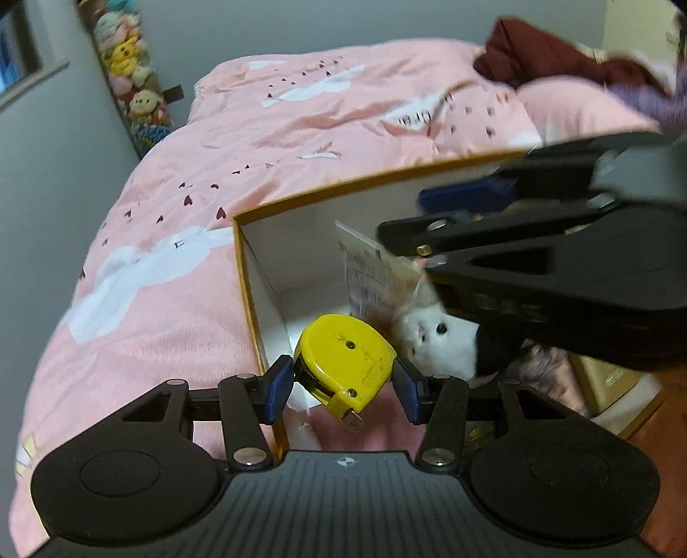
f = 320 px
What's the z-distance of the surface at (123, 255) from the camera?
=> approximately 0.273 metres
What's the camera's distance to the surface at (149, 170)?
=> approximately 0.424 metres
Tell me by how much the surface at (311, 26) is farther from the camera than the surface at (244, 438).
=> approximately 1.251 metres
